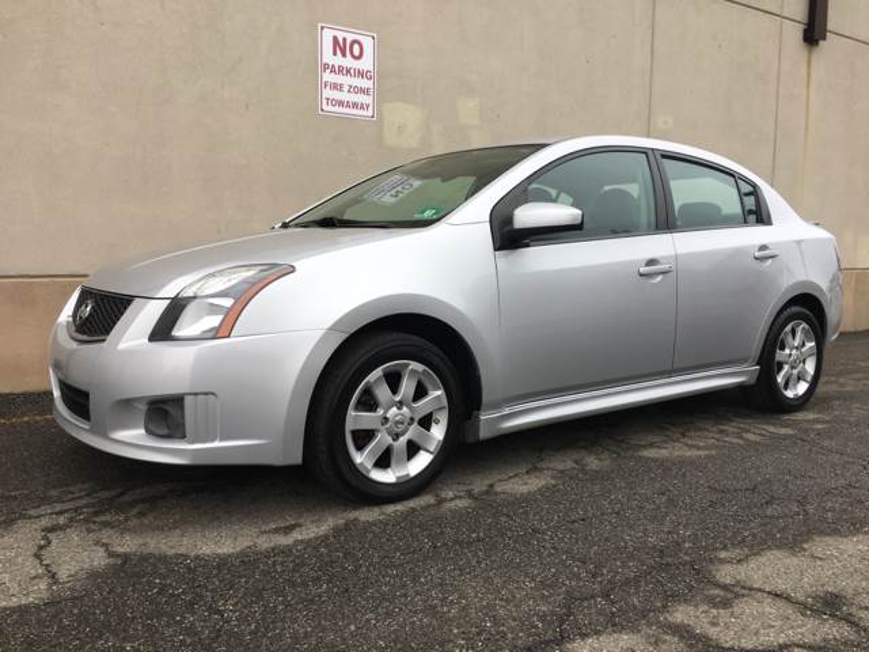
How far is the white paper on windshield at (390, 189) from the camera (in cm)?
393.0
